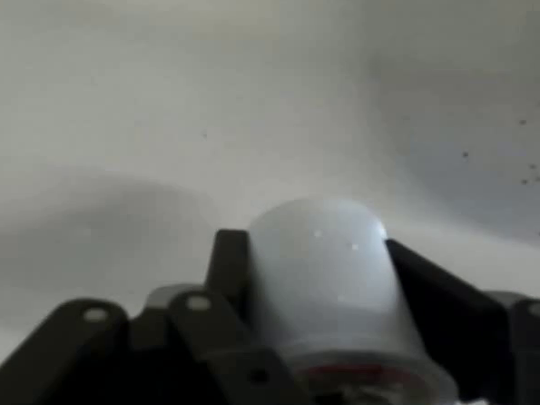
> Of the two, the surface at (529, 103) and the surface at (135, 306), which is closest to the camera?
The surface at (529, 103)
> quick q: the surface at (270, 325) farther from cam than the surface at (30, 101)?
No
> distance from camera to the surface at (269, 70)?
Approx. 193 mm
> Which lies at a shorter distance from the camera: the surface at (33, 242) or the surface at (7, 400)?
The surface at (7, 400)
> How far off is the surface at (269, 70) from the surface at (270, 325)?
Approx. 84 mm
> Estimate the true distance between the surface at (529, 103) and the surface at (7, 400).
Approx. 159 mm
